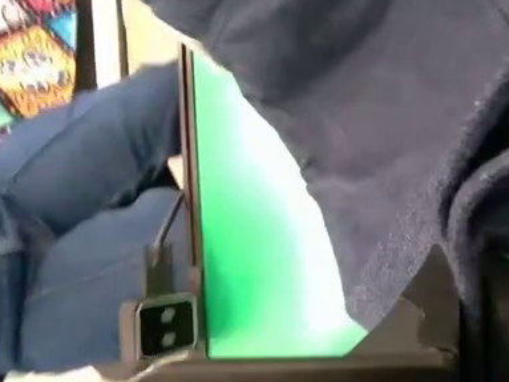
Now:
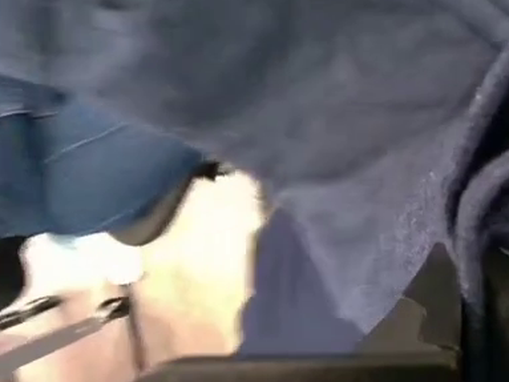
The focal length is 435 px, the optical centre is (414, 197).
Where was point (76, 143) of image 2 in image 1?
[58, 282]
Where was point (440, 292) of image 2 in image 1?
on the gripper
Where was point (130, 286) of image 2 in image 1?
out of view
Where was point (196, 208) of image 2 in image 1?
hidden
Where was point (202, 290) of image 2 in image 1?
out of view
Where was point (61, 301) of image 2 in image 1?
out of view
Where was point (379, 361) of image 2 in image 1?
on the gripper
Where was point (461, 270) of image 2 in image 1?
on the gripper
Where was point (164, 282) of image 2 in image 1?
out of view
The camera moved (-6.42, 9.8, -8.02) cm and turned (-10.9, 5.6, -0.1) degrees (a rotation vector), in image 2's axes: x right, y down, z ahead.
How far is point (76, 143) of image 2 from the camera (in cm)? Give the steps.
In image 1: (58, 282)
Lens distortion: too large to triangulate
Estimated depth ≈ 70.5 cm
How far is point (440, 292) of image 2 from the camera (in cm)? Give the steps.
In image 1: it moves with the camera, so can't triangulate
Estimated depth ≈ 7.7 cm
